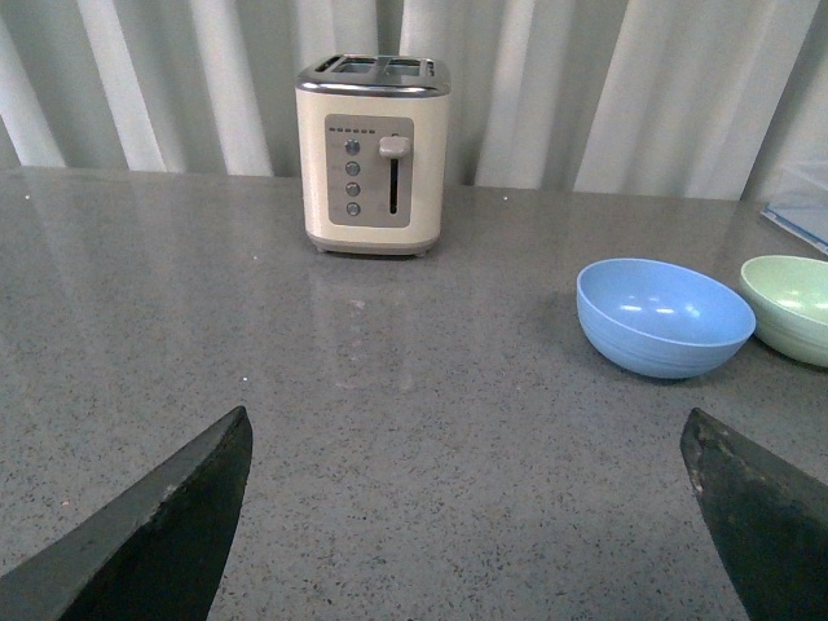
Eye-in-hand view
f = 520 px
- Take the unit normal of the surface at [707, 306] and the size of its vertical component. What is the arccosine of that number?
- Approximately 69 degrees.
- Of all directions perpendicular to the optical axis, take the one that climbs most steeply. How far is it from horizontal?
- Approximately 59 degrees.
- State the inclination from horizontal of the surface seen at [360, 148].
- Approximately 89 degrees.
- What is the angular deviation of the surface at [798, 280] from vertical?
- Approximately 31 degrees.
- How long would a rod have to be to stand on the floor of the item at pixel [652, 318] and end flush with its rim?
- Approximately 0.044 metres.
